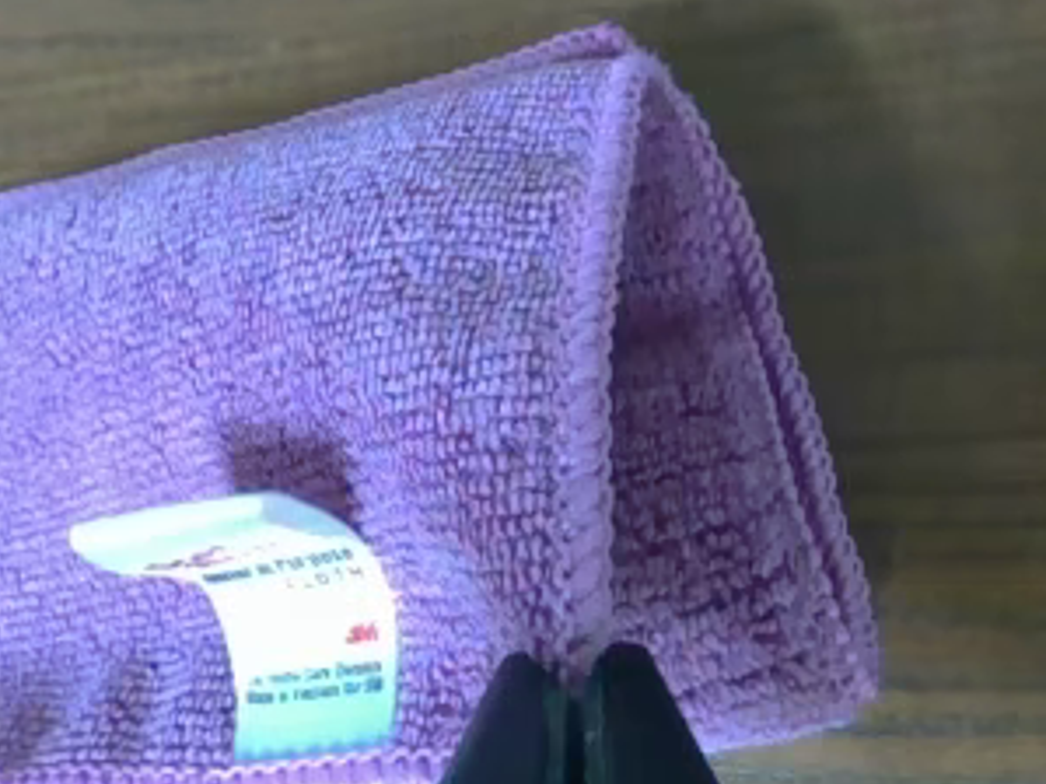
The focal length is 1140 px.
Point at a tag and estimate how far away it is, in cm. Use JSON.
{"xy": [285, 572], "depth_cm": 13.5}
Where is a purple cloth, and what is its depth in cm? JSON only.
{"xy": [404, 309], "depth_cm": 12.3}
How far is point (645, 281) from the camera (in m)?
0.135
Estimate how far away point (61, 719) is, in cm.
14.8
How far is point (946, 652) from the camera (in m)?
0.143
